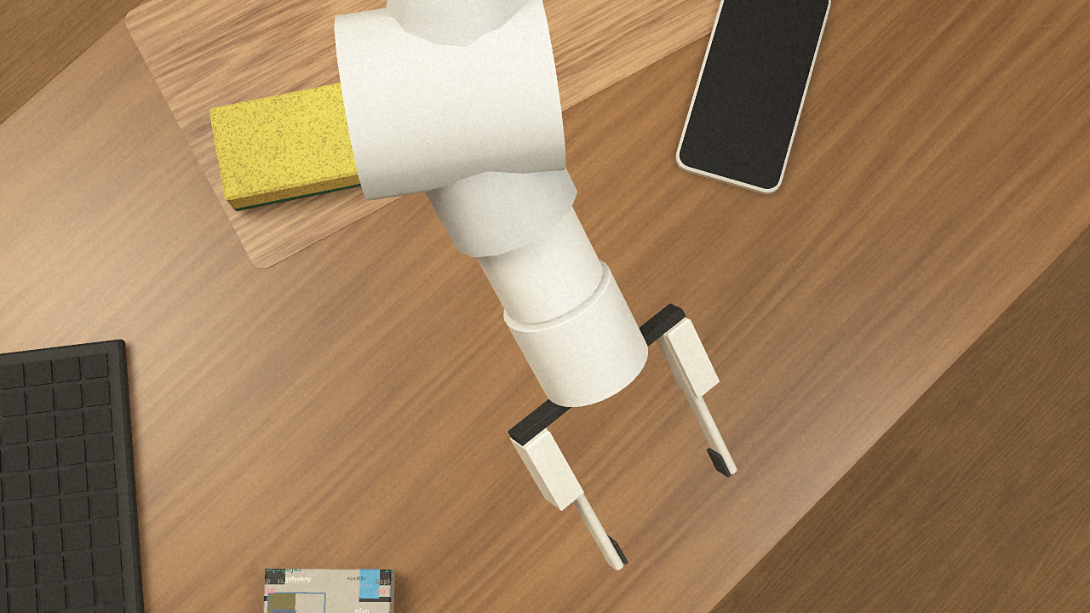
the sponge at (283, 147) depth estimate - 99.7 cm
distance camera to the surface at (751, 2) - 104.5 cm
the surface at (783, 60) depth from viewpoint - 103.7 cm
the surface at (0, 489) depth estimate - 96.7 cm
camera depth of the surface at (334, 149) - 99.7 cm
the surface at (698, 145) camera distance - 102.4 cm
